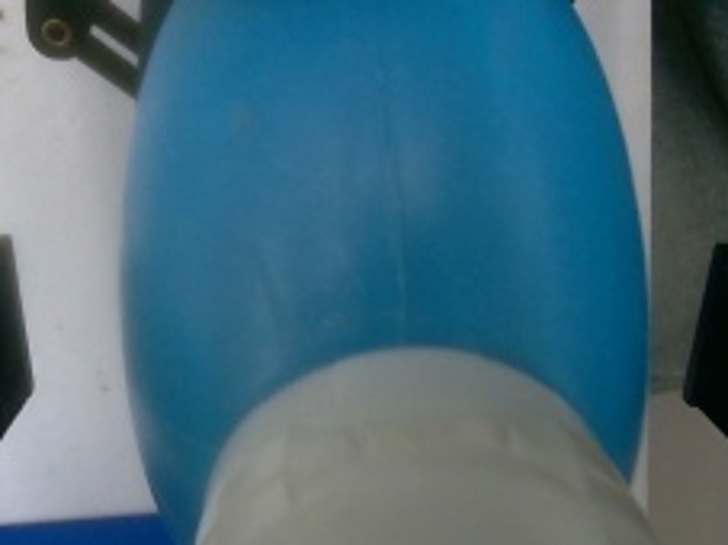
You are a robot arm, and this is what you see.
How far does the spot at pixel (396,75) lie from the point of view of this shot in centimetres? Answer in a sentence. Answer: The depth is 8.7 centimeters.
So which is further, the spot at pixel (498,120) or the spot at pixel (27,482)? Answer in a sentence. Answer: I think the spot at pixel (27,482).
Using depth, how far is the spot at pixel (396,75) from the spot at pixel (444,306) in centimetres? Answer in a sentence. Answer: They're about 2.9 centimeters apart.
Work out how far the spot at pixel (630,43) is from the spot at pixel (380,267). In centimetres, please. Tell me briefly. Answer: Close to 20.5 centimeters.
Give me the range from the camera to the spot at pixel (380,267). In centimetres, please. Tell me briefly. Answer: Maybe 8.4 centimeters.
